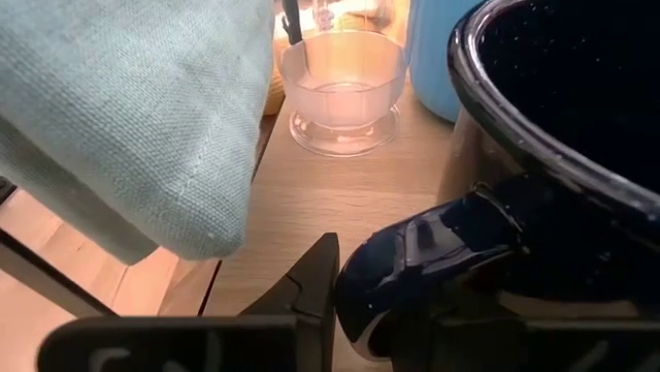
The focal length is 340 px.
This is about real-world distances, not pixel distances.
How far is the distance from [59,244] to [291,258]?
16.7 centimetres

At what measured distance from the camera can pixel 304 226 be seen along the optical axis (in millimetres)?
156

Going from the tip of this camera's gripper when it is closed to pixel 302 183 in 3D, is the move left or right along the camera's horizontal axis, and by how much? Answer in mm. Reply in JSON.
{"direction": "left", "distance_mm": 23}

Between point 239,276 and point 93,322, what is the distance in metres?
0.109

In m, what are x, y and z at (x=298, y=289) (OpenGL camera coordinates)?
(-0.006, -0.020, -0.067)

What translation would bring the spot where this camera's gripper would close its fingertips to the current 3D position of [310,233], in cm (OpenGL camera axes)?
(-1.8, -0.2, -4.4)

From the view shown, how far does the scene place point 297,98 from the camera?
176 mm

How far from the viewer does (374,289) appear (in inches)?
3.01

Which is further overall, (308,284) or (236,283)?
(236,283)

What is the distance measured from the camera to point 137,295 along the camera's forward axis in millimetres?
184

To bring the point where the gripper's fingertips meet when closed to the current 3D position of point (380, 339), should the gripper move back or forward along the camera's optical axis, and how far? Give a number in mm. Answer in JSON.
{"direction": "back", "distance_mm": 28}

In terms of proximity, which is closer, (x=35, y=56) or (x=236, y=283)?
(x=35, y=56)

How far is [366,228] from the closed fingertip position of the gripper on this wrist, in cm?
4.4

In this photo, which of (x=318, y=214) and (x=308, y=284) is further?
(x=318, y=214)

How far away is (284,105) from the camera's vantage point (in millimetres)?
220

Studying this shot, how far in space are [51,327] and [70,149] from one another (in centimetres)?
17.4

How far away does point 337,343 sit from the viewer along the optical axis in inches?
4.78

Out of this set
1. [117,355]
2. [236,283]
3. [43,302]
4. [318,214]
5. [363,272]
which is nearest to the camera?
[117,355]

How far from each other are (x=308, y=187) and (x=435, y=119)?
0.301ft

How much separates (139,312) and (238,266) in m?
0.077

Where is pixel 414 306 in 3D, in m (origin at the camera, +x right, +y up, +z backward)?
(0.018, -0.024, -0.069)

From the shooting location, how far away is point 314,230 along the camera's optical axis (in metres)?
0.154

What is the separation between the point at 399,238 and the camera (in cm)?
8.5

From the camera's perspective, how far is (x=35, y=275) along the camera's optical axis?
6.4 centimetres

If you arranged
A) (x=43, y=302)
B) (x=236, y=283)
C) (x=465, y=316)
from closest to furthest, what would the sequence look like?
(x=465, y=316) → (x=236, y=283) → (x=43, y=302)

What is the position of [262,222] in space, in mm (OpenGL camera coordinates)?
(-31, -16, -160)
